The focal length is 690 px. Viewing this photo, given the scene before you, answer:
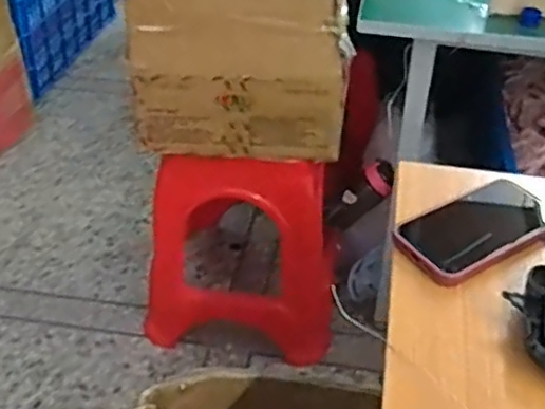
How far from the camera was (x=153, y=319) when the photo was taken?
1.52 metres

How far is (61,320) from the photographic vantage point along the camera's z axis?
1.59m

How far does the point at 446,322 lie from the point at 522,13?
2.268 ft

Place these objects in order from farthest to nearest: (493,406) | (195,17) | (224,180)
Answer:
(224,180) → (195,17) → (493,406)

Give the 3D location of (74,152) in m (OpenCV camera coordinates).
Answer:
(-0.597, -0.166, 2.076)

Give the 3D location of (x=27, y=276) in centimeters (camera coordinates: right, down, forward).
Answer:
(-58.7, 16.4, 169.0)

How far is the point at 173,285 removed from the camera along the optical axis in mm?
1486

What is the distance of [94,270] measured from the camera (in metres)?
1.71

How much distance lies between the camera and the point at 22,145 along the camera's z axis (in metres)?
2.14

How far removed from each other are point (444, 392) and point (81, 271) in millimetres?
1299

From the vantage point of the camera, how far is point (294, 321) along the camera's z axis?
4.970 feet

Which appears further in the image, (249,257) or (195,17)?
(249,257)

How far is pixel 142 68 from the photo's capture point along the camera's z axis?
112.8cm

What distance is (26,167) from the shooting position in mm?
2027

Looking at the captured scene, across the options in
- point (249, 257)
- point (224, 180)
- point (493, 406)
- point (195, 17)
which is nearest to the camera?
point (493, 406)

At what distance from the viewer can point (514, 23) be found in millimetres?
1103

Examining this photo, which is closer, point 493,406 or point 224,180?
point 493,406

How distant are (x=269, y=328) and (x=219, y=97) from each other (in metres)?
0.55

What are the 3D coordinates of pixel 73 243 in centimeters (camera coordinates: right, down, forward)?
(-50.5, 9.0, 177.4)

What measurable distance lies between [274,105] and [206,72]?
0.423 ft

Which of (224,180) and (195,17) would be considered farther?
(224,180)

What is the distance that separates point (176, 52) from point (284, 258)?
0.52 metres

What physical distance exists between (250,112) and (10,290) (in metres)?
0.83
